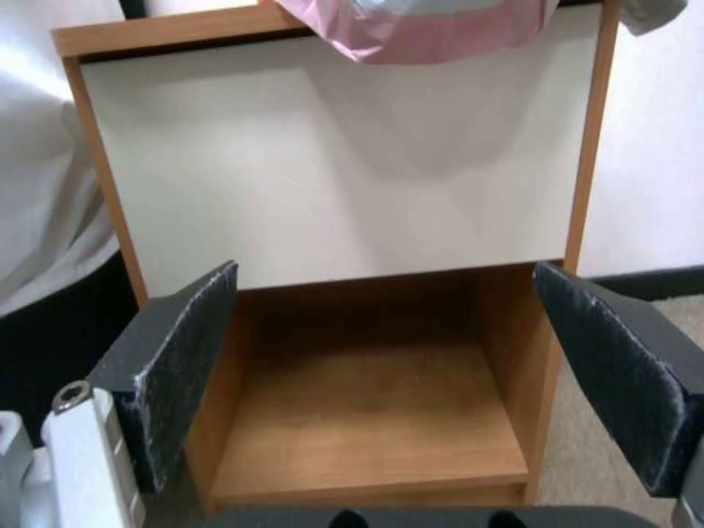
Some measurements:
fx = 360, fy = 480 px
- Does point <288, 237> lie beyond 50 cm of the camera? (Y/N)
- N.
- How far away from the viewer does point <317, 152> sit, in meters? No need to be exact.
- It's roughly 0.26 m from the lens.
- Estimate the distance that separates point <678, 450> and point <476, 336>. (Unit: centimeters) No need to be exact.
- It's about 52 cm.
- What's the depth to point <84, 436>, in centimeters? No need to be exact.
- Around 6 cm.
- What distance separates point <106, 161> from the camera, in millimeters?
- About 269 mm from the camera.
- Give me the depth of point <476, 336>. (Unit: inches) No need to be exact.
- Roughly 23 in.
